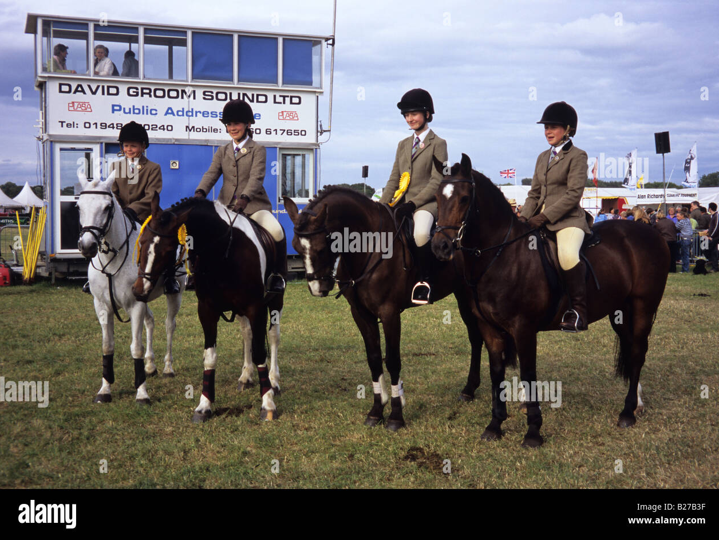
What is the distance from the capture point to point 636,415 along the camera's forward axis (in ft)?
20.4

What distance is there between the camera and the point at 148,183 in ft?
23.6

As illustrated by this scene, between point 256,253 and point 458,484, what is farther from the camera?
point 256,253

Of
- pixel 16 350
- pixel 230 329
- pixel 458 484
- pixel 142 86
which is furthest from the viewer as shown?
pixel 142 86

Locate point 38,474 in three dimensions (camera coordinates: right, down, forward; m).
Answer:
(-2.65, 1.69, 4.76)

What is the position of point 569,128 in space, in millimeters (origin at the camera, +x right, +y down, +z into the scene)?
(2143, -1447, 5863)

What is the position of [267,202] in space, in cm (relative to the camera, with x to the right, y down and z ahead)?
(-114, -83, 714)

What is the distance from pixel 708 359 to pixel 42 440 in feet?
29.1

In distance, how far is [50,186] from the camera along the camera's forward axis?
1481 centimetres

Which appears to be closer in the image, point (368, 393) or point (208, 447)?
point (208, 447)

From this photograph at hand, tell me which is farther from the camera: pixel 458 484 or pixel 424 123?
pixel 424 123

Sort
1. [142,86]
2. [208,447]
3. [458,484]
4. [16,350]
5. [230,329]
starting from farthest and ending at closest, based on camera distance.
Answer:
1. [142,86]
2. [230,329]
3. [16,350]
4. [208,447]
5. [458,484]

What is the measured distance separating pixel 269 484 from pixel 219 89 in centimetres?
1321

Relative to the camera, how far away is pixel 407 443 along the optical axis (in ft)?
17.9

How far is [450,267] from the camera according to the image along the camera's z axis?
626cm

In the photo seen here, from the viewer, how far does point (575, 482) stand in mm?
4544

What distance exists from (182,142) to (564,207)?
12196 millimetres

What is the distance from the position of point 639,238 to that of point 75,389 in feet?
22.7

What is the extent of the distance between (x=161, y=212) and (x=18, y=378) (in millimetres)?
3887

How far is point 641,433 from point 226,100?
1343 centimetres

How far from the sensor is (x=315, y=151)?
16.3 metres

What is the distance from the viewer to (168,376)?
25.9ft
